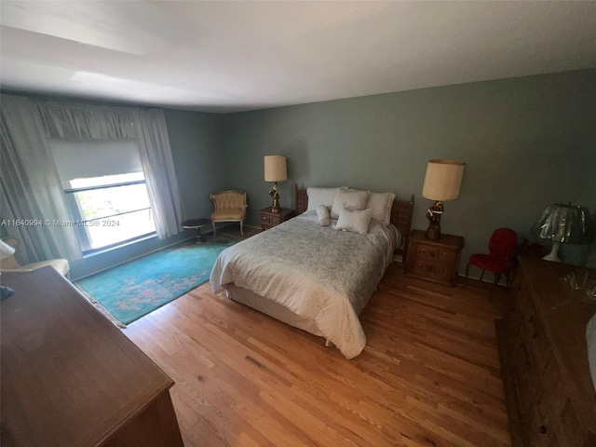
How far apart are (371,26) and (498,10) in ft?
1.93

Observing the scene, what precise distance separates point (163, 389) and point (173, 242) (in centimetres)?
378

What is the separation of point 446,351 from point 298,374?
1217 millimetres

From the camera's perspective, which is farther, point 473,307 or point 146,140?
point 146,140

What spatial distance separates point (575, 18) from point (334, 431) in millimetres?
2589

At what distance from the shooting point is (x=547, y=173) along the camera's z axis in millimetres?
2205

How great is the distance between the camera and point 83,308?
3.55 feet

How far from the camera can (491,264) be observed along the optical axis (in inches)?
90.6

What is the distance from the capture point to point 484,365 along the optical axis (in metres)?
1.70

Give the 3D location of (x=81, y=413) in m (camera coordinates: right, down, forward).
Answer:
(-0.63, 0.55, 0.65)

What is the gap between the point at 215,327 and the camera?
214 centimetres

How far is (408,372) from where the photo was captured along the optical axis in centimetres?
166

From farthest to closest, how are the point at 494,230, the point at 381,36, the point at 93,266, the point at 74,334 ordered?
the point at 93,266 → the point at 494,230 → the point at 381,36 → the point at 74,334

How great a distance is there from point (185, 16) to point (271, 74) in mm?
1006

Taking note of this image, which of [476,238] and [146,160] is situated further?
[146,160]

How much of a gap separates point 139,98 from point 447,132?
379 centimetres

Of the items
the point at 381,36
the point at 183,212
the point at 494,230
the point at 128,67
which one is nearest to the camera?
the point at 381,36

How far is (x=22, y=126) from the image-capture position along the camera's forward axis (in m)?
2.40

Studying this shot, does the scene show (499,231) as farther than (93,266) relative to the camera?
No

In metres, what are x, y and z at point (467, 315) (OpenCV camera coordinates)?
(1.66, 0.90, 2.20)

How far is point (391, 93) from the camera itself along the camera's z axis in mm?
2787

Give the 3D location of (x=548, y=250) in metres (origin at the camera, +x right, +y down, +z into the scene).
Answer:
(2.56, 0.28, 2.28)

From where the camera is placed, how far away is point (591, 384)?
0.79 metres
